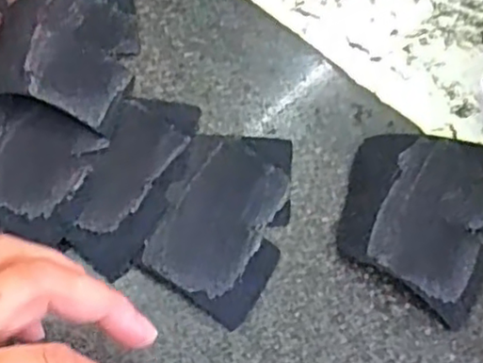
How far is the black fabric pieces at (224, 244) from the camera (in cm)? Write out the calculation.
Endpoints: (288, 141), (208, 316)
Real span ≈ 9.5 cm
Apparent span = √((288 - 208)² + (316 - 141)²) = 192 px
Focal length ≈ 640 px
Depth = focal length · real span / apparent span = 640 · 9.5 / 192 = 31.7 cm
